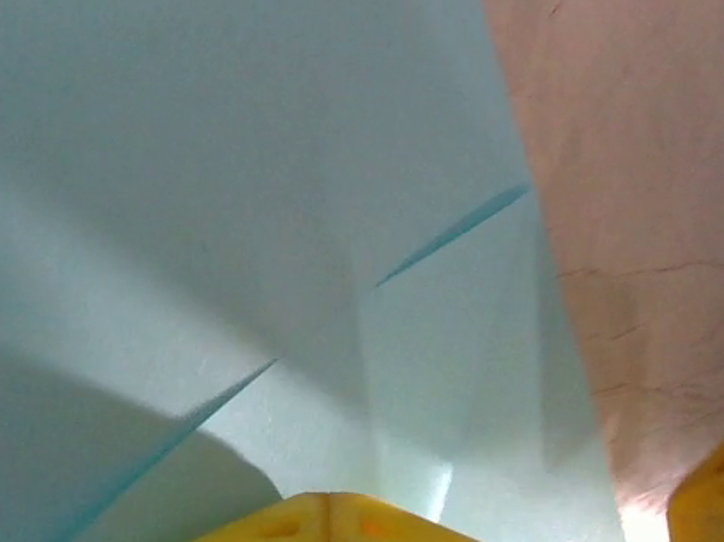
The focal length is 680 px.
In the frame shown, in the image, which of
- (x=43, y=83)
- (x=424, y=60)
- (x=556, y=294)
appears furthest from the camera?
(x=556, y=294)

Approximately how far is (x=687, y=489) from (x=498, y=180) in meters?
0.071

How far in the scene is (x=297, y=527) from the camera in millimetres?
81

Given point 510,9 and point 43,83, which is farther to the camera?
point 510,9

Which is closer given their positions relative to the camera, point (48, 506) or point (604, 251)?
point (48, 506)

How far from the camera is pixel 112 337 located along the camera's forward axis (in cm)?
7.8

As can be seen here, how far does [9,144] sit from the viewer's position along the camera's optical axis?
2.73 inches

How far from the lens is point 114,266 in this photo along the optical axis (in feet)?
0.254

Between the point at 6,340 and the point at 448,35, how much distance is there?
0.244ft

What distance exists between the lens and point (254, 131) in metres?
0.086

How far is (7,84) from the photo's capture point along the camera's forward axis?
0.069m

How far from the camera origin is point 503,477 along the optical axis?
0.395 ft

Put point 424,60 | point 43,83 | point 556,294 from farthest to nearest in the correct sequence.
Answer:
point 556,294
point 424,60
point 43,83

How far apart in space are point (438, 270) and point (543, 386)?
1.36 inches

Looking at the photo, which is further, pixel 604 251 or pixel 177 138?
pixel 604 251

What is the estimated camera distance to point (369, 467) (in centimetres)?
10.3

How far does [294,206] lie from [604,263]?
69 millimetres

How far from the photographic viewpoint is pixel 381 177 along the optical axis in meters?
0.098

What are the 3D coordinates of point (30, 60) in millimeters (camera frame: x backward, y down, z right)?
(-70, -22, -35)

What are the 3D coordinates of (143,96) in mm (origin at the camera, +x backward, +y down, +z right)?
(-77, -20, -25)

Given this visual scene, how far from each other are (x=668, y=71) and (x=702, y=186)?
27 millimetres

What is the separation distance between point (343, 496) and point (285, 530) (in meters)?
0.010

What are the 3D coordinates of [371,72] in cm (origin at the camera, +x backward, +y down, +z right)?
(-9.5, -2.8, 0.1)
